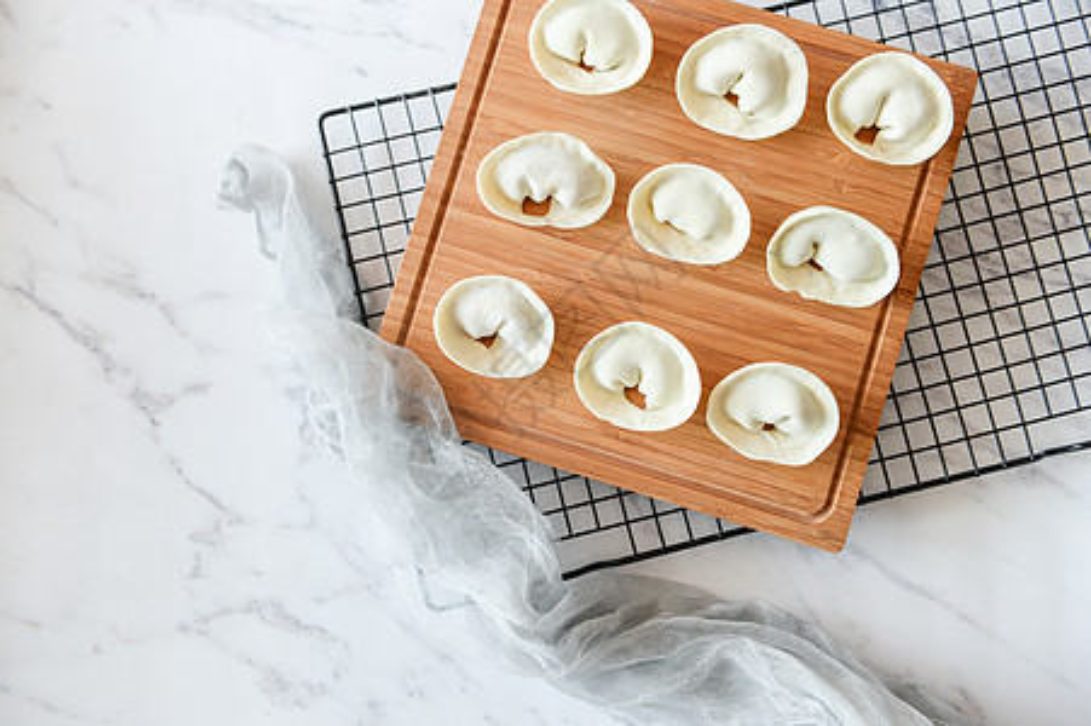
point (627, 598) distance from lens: 33.1 inches
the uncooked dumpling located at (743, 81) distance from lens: 32.0 inches
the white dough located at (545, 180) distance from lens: 31.8 inches
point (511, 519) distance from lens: 32.0 inches
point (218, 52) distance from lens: 34.8 inches
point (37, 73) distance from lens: 34.9 inches
